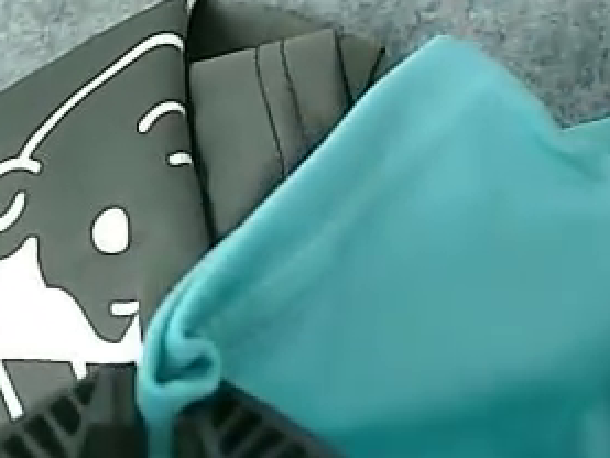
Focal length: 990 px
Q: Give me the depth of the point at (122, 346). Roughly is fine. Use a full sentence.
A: The z-distance from the camera to the point at (122, 346) is 21 cm.
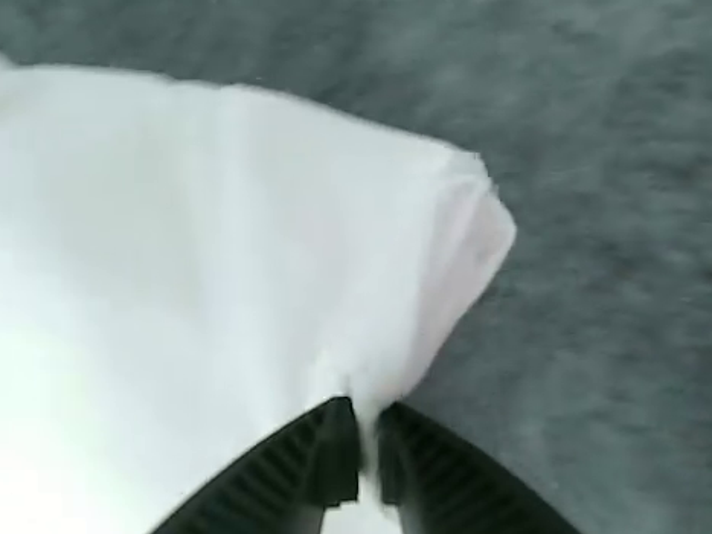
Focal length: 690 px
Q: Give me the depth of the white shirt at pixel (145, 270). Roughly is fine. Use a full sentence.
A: The z-distance from the camera to the white shirt at pixel (145, 270) is 16 cm.
